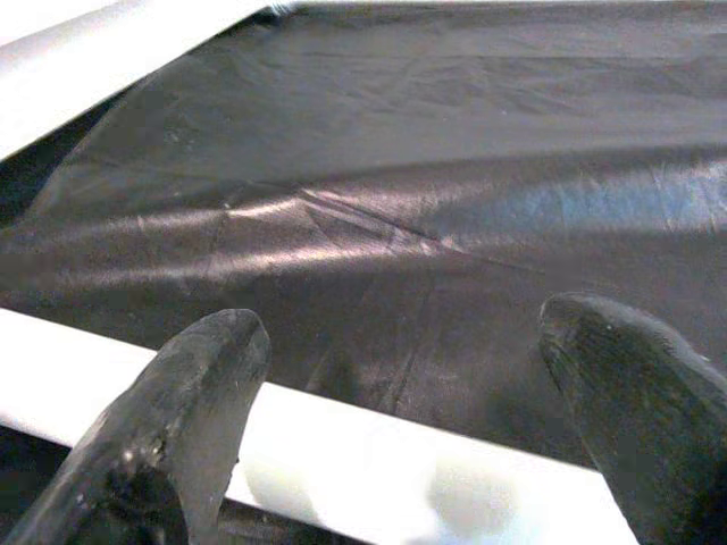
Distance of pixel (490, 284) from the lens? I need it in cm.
18.8 centimetres
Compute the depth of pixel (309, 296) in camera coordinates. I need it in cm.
19.4 centimetres
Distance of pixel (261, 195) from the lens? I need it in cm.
21.0 centimetres
